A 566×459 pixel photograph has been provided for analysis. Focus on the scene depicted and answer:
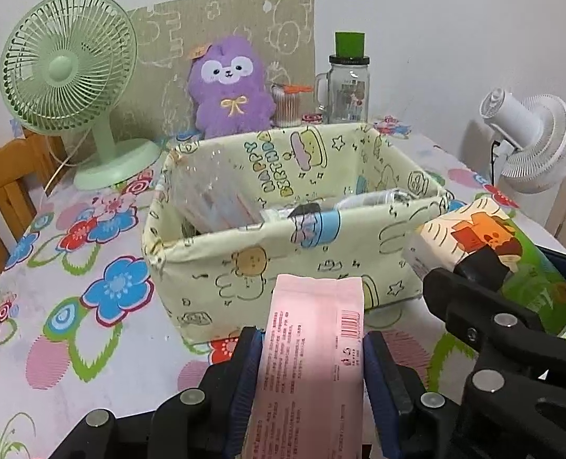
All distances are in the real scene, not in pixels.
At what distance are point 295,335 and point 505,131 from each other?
77.9 centimetres

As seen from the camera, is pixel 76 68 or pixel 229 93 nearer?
pixel 76 68

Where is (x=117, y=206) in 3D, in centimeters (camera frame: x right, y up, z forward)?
(-23.5, 3.6, 41.6)

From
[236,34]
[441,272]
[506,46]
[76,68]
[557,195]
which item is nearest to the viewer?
[441,272]

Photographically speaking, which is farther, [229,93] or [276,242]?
[229,93]

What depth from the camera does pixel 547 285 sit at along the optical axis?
9.3 centimetres

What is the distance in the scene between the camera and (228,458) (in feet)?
0.201

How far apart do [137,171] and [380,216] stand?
44.3cm

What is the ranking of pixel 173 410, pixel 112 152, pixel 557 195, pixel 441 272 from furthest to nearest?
pixel 557 195
pixel 112 152
pixel 441 272
pixel 173 410

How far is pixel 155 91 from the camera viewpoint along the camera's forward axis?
1.892 ft

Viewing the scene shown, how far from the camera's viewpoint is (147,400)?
191 millimetres

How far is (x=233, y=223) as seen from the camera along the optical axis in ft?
0.616

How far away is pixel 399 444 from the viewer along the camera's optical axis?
6.0 centimetres

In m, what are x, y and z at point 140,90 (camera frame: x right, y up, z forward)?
(-0.290, 0.284, 0.567)

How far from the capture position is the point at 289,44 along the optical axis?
585 mm

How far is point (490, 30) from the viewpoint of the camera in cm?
61.3

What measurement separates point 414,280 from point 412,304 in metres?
0.028

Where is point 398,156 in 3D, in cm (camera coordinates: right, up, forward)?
(9.3, 6.0, 24.6)

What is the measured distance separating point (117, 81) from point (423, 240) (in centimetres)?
45.4

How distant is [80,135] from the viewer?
22.59 inches

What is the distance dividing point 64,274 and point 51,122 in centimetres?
23.0

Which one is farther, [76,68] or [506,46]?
[506,46]

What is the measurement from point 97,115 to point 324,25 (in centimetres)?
46.7
